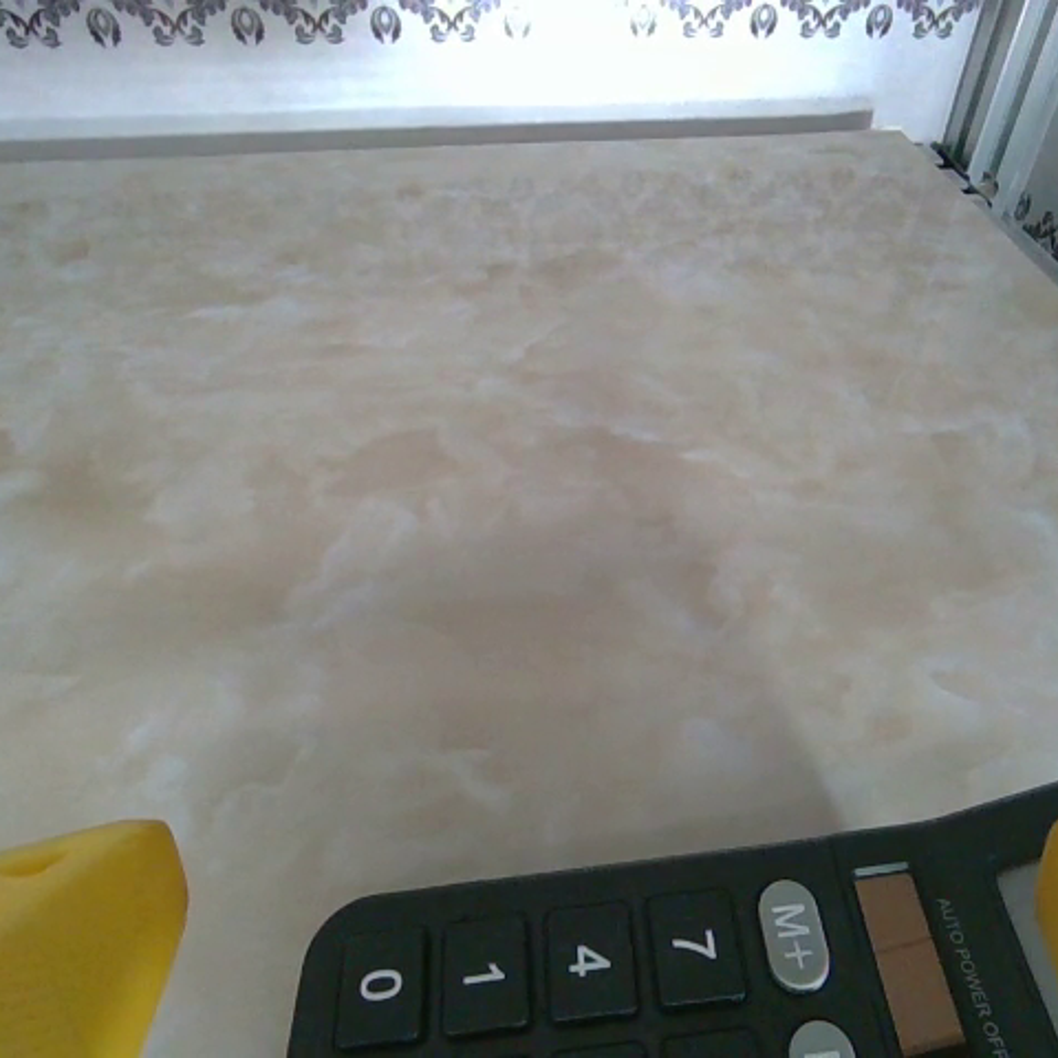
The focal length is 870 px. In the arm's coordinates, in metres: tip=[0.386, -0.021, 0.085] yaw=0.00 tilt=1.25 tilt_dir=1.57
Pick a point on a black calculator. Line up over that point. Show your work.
Black calculator: at (655, 953)
Spot straight below the gripper: (607, 1028)
Gap right in the image ≈ 0.008 m
Gap up in the image ≈ 0.011 m
Image right, in the arm's axes = (cos(yaw), sin(yaw)) = (cos(0.00), sin(0.00)) = (1.000, 0.000)
Image up, in the arm's axes = (-sin(yaw), cos(yaw)) = (0.000, 1.000)
Move = gap right × image right + gap up × image up = 0.008 × (1.000, 0.000) + 0.011 × (0.000, 1.000) = (0.008, 0.011) m
New position = tip + move = (0.386, -0.021) + (0.008, 0.011) = (0.394, -0.010) m
Length of the move = √(0.008² + 0.011²) = 0.014 m
Lined up already (within 0.02 m)? 0.014 < 0.02, so yes
